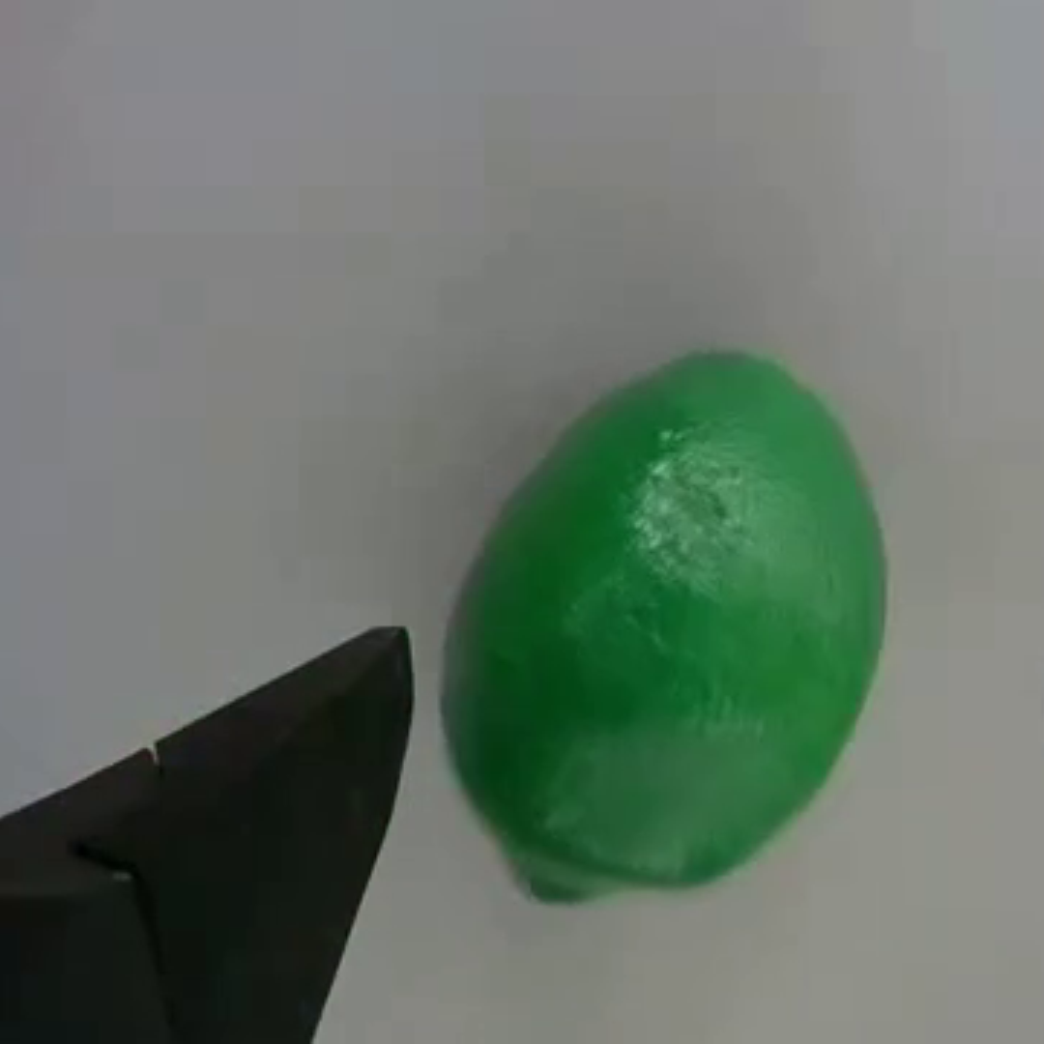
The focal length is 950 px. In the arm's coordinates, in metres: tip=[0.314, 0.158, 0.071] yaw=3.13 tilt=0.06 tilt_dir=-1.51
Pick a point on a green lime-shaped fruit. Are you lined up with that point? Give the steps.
Green lime-shaped fruit: pixel (671, 616)
Spot straight below the gripper: (738, 584)
Gap right in the image ~ -0.010 m
Gap up in the image ~ -0.004 m
Image right, in the arm's axes = (cos(yaw), sin(yaw)) = (cos(3.13), sin(3.13)) = (-1.000, 0.012)
Image up, in the arm's axes = (-sin(yaw), cos(yaw)) = (-0.012, -1.000)
Move = gap right * image right + gap up * image up = -0.010 * (-1.000, 0.012) + (-0.004) * (-0.012, -1.000) = (0.010, 0.004) m
New position = tip + move = (0.314, 0.158) + (0.010, 0.004) = (0.324, 0.162) m
Distance to move = sqrt(0.010**2 + 0.004**2) = 0.011 m
Lined up (within 0.02 m)? 0.011 < 0.02, so yes
